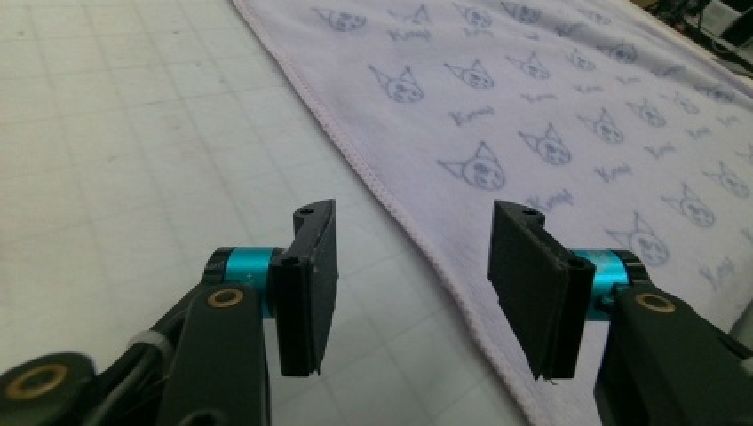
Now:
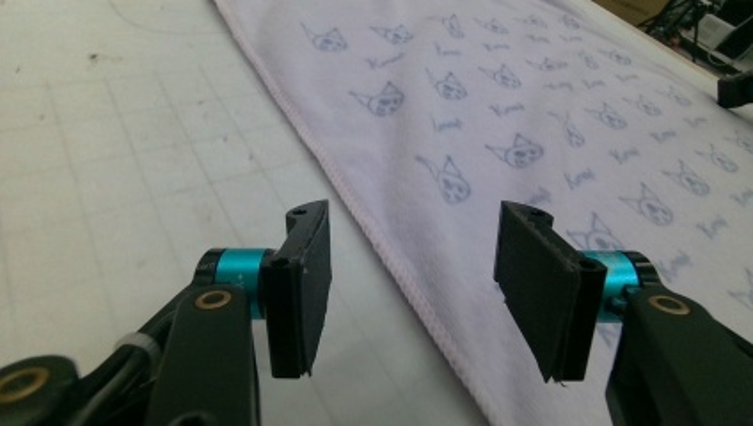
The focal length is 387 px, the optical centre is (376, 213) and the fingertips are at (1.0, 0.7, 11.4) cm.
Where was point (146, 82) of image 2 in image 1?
[123, 11]
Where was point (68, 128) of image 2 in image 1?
[46, 44]
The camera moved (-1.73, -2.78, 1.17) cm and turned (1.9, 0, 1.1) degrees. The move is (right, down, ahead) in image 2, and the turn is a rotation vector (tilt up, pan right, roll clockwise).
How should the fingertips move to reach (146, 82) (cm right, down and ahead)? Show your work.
Match in image 1: (123, 11)
Lens distortion: small
Corrected for the turn = (123, 11) rotated by (-1.9, 0, -1.1) degrees = (123, 32)
Disparity in y = 32 - 82 = -50 px
Pixels from centre = 32 - 213 = -181 px
Depth = (focal length × move down - pixels from centre × move ahead) / disparity = (387 × (-2.78) - (-181) × 1.17) / (-50) = (-1075.86 - (-211.77)) / (-50) = -864.09 / (-50) = 17.3 cm
Right of the camera ≈ -10.4 cm
Down from the camera ≈ -5.9 cm
From the fingertips = (right, down, depth) - fingertips = (-10.4, -5.9, 17.3) - (1.0, 0.7, 11.4) = (-11.4, -6.6, 5.9) cm
Between the fingers? no
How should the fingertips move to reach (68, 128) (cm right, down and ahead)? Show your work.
Match in image 1: (46, 44)
Lens distortion: small
Corrected for the turn = (46, 44) rotated by (-1.9, 0, -1.1) degrees = (47, 65)
Disparity in y = 65 - 128 = -63 px
Pixels from centre = 65 - 213 = -148 px
Depth = (focal length × move down - pixels from centre × move ahead) / disparity = (387 × (-2.78) - (-148) × 1.17) / (-63) = (-1075.86 - (-173.16)) / (-63) = -902.7 / (-63) = 14.3 cm
Right of the camera = (x - centre x) × depth / focal length = (68 - 376) × 14.3 / 387 = -11.4 cm
Down from the camera = (y - centre y) × depth / focal length = (128 - 213) × 14.3 / 387 = -3.1 cm
From the fingertips = (right, down, depth) - fingertips = (-11.4, -3.1, 14.3) - (1.0, 0.7, 11.4) = (-12.4, -3.8, 2.9) cm
Between the fingers? no
